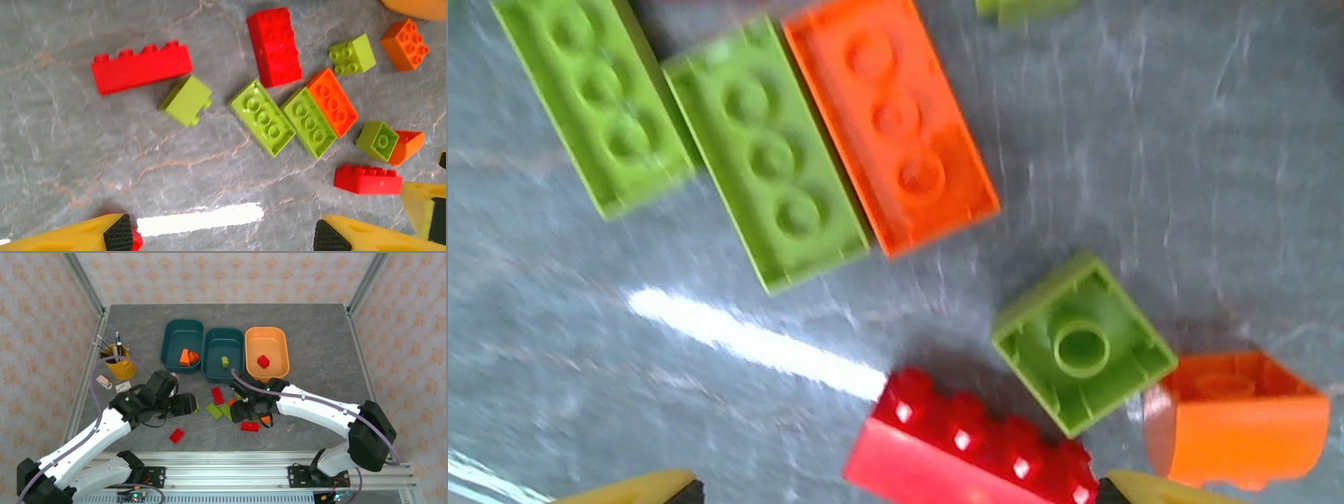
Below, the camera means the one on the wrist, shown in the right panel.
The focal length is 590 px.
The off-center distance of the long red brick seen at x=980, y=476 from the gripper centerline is 2cm right.
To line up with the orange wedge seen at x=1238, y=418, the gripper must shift right.
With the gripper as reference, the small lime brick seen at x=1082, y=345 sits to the right.
